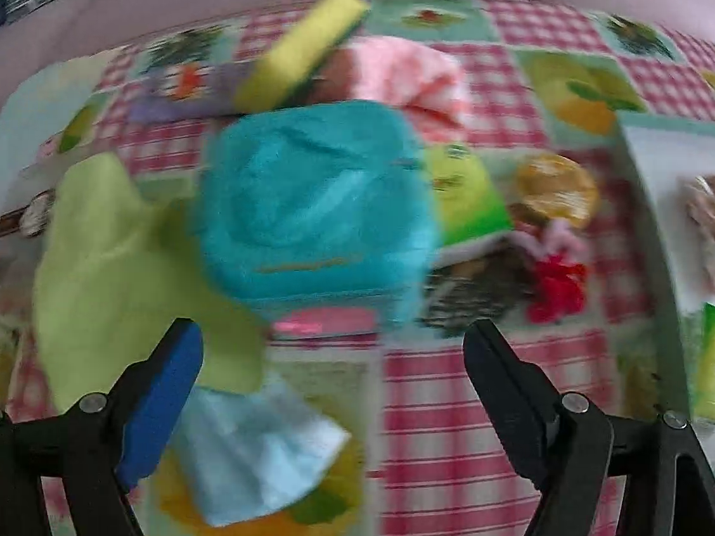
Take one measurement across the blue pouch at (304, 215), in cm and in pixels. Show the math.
Physical size ≈ 7.9 cm
Endpoints: (199, 215), (434, 215)
Apparent size = 434 - 199 = 235 px
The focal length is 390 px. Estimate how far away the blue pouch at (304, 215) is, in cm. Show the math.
Depth = focal length × physical size / apparent size = 390 × 7.9 / 235 = 13.1 cm
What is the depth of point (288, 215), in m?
0.123
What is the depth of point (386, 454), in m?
0.155
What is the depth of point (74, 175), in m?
0.188
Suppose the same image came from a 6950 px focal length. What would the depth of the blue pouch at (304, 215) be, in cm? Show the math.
Depth = focal length × physical size / apparent size = 6950 × 7.9 / 235 = 233.6 cm
